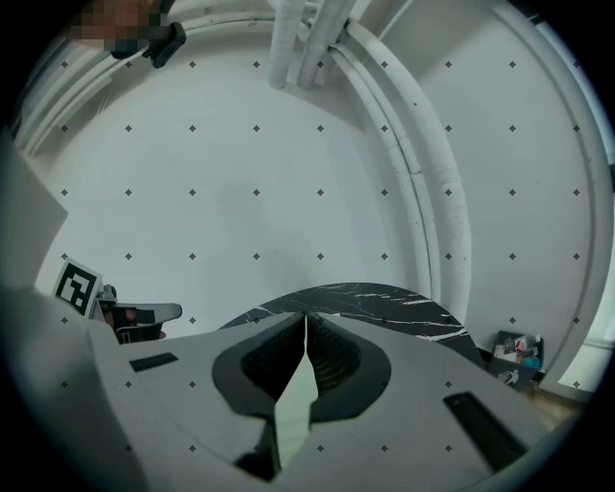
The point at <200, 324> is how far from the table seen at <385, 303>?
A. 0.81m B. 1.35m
A
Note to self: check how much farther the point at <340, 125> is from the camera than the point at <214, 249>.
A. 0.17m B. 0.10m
A
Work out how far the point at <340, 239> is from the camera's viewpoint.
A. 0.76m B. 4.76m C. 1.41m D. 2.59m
A
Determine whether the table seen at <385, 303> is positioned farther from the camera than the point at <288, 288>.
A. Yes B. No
B
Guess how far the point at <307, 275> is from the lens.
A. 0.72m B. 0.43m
A
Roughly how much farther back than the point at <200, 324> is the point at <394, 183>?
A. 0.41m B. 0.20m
B
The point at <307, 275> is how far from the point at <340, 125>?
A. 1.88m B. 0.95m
B
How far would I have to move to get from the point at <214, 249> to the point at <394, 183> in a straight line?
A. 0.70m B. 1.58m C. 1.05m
C
